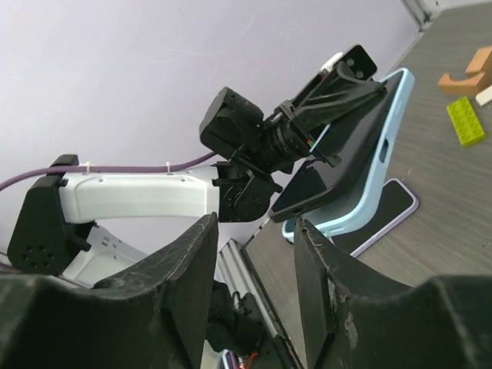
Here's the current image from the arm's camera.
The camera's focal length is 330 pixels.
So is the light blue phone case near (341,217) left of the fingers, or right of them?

right

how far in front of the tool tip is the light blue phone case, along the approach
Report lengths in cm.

2.9 cm

